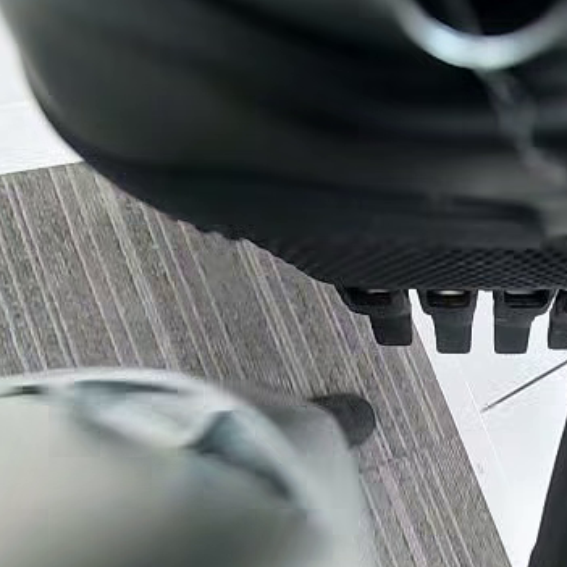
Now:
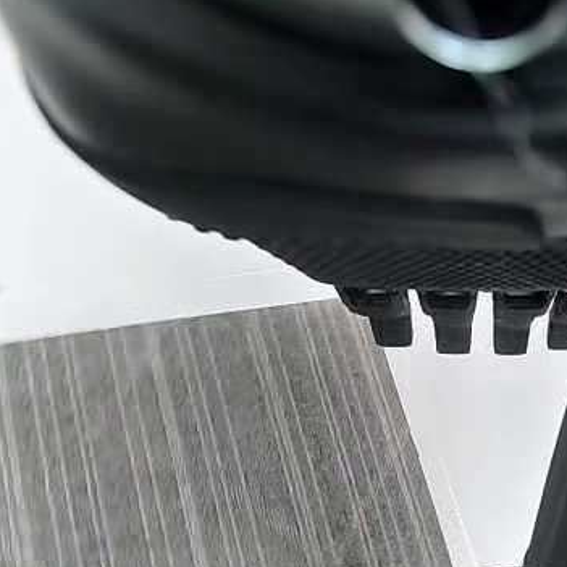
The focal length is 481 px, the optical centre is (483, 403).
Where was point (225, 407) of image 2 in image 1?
[195, 254]
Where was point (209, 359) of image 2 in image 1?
hidden
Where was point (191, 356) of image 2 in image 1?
hidden
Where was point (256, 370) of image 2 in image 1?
hidden
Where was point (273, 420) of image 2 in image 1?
[250, 269]
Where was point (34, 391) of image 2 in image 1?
out of view
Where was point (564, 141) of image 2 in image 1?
on the gripper
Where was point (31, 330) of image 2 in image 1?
out of view
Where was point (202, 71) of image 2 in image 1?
on the gripper
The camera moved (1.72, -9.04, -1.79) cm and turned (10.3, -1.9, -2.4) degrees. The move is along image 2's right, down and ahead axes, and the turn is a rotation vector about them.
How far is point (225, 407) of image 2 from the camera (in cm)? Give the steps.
Same point in image 1: (195, 254)
Lens distortion: small
With the camera's turn undone = (195, 254) rotated by (-10.3, 1.9, 2.4) degrees = (231, 336)
Shift in y = 336 - 407 = -71 px
Pixels from centre = 336 - 403 = -67 px
Depth = (focal length * move down - pixels from centre * move ahead) / shift = (481 * (-9.04) - (-67) * (-1.79)) / (-71) = (-4348.24 - 119.93) / (-71) = -4468.17 / (-71) = 62.9 cm
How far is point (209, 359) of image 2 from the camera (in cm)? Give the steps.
Same point in image 1: hidden, so can't triangulate
Depth by eye: about 64.4 cm
